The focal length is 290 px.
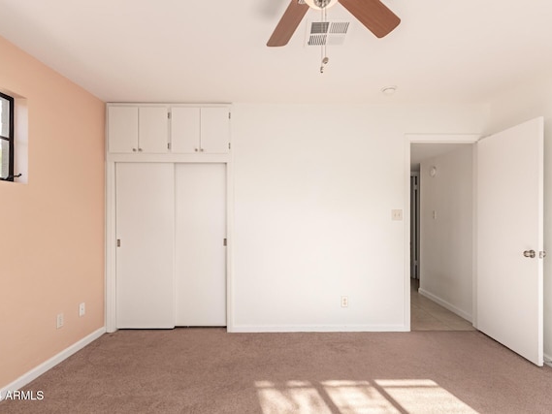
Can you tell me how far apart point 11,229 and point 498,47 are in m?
3.66

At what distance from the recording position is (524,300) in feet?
7.92

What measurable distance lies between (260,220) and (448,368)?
6.93 feet

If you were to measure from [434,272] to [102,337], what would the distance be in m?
4.30

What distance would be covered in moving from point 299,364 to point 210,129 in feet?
7.95

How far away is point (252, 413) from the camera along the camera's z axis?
1838 millimetres

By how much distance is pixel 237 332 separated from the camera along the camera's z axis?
307 cm

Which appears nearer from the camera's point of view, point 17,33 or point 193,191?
point 17,33

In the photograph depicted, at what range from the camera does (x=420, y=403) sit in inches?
75.0

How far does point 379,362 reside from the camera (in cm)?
244

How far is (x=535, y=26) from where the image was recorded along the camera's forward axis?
1.77 m

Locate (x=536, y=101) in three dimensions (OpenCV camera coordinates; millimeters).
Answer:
(2287, -926, 2467)

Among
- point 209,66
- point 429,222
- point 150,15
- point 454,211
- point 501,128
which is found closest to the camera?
point 150,15

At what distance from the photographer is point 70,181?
2664 mm

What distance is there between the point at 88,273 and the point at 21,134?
1.37 m

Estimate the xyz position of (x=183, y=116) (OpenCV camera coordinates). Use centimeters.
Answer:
(-98, -96, 313)

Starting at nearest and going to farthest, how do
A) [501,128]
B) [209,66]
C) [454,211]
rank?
1. [209,66]
2. [501,128]
3. [454,211]

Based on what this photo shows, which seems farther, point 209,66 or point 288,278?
point 288,278

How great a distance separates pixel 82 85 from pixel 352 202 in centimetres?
286

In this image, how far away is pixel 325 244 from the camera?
310 cm

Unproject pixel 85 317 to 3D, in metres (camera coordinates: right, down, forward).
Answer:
(-1.82, 1.06, 2.85)

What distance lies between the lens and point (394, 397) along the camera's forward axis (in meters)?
1.99
